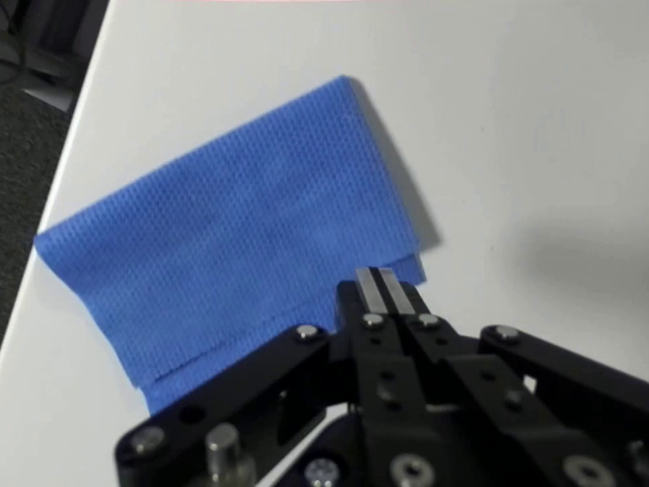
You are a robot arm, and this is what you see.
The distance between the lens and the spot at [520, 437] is 9 cm.
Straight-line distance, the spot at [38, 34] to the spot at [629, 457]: 73 cm.
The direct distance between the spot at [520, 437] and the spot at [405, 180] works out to 22 cm.
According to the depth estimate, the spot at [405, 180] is 30 cm from the camera.
